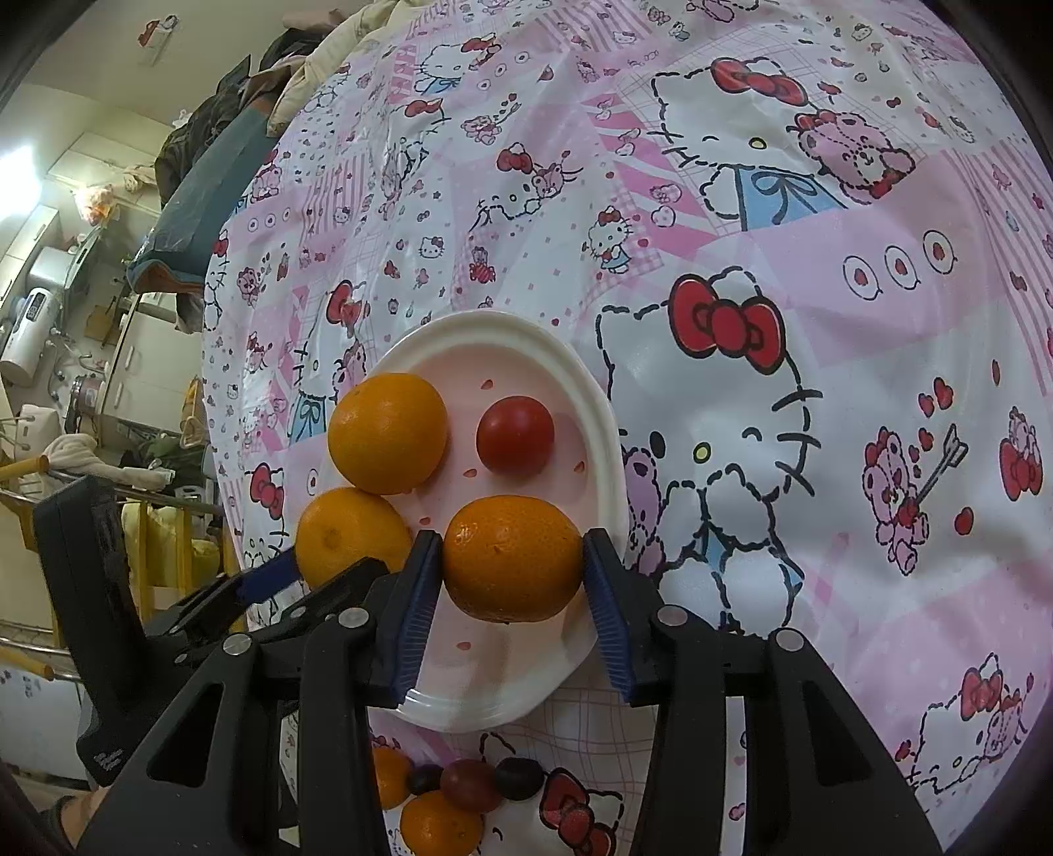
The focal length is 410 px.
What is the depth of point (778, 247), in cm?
11.4
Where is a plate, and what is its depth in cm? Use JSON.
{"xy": [484, 673], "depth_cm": 15.5}
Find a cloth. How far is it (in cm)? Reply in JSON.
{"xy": [780, 221], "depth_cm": 11.5}
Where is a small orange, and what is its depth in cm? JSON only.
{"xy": [349, 524], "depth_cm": 17.7}
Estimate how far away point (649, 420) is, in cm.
14.2
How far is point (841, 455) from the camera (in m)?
0.097
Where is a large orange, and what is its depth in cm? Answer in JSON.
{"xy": [389, 429], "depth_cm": 18.0}
